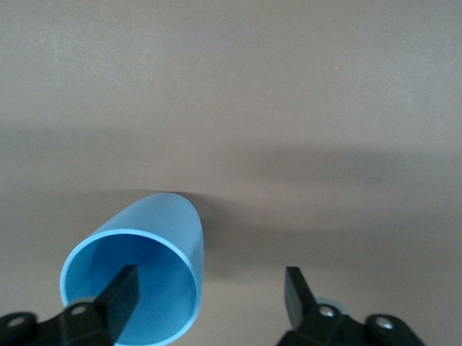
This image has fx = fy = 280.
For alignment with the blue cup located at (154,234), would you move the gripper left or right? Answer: Left.
